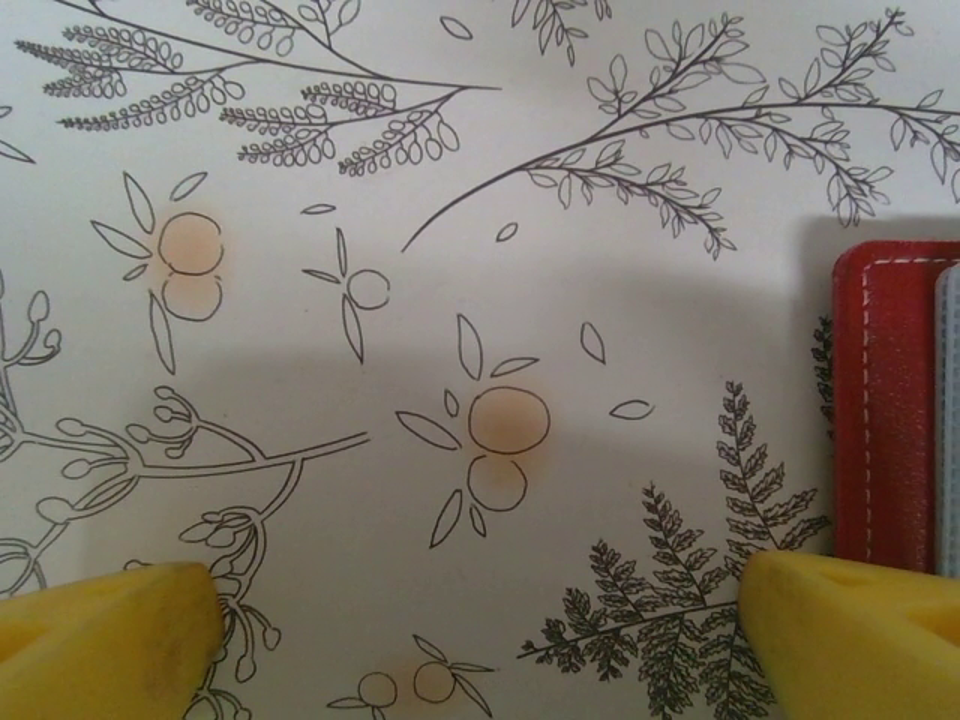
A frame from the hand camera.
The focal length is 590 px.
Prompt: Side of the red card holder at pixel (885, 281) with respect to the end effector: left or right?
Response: right

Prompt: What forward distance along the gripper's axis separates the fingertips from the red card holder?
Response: about 15 millimetres

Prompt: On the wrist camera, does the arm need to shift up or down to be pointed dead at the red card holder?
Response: up

